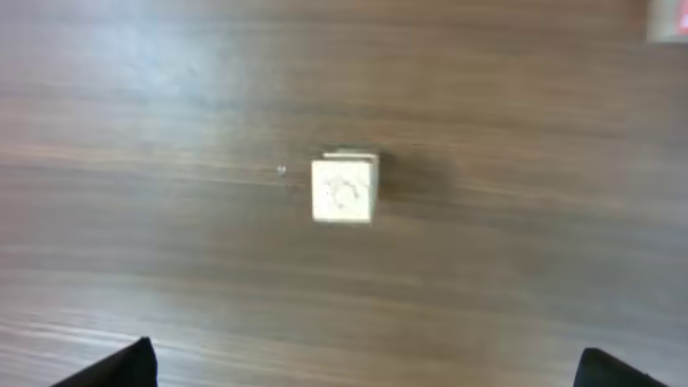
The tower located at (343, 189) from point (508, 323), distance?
approx. 17.9 cm
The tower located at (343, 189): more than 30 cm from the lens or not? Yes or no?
no
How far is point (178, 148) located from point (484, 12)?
approx. 22.6 cm
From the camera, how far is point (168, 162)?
approx. 31.7 cm
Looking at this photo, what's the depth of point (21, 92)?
approx. 32.1 cm
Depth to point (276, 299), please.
approx. 32.6 cm
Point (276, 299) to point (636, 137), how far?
approx. 27.5 cm
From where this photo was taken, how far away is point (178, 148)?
approx. 31.4 cm
